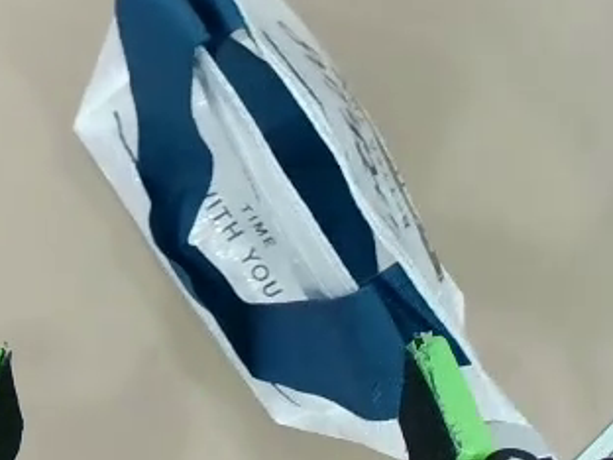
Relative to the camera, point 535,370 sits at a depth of 502 mm.
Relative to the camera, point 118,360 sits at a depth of 432 mm.
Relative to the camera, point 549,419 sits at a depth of 500 mm.
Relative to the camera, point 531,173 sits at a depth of 523 mm.
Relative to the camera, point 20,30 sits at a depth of 445 mm.
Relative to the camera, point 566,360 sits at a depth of 510 mm.
